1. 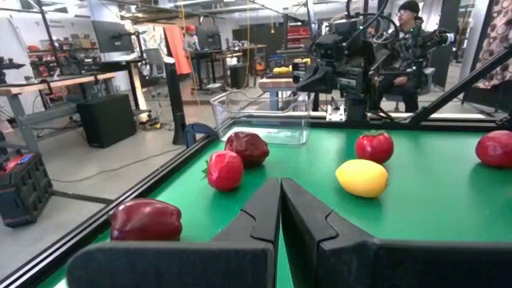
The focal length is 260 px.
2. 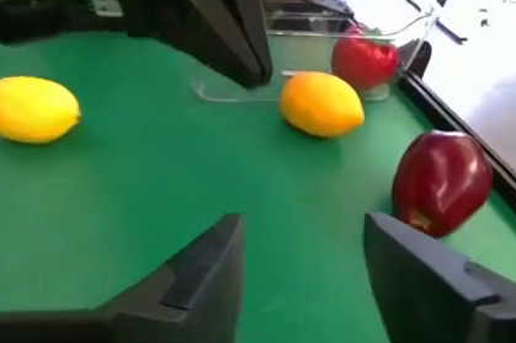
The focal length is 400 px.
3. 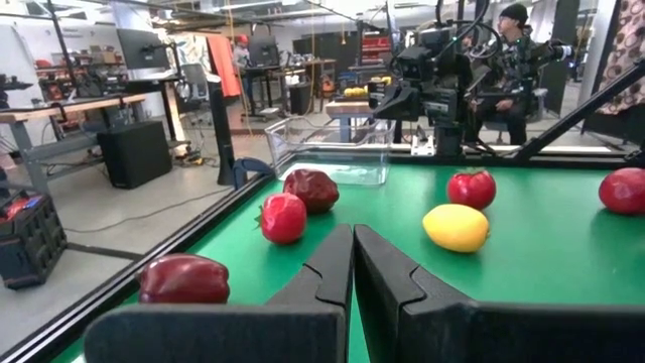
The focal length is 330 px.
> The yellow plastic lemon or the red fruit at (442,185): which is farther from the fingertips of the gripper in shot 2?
The yellow plastic lemon
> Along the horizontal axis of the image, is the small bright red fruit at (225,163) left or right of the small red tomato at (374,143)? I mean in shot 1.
Left
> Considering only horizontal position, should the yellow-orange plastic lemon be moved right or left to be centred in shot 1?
Left
